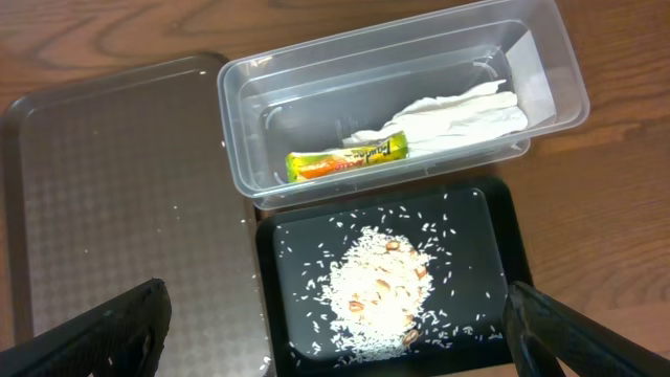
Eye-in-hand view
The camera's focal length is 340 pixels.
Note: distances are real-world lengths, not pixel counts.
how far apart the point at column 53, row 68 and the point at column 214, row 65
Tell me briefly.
Straight line: 21.6 cm.

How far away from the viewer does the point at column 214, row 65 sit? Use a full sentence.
The camera is 42.2 cm from the point at column 214, row 65.

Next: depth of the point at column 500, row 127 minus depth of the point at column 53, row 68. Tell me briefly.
Around -6.9 cm, I think.

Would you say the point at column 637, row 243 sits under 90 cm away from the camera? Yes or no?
yes

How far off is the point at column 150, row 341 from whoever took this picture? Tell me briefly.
8.7 cm, roughly.

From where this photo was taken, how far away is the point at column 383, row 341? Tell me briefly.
Somewhere near 36.5 cm.

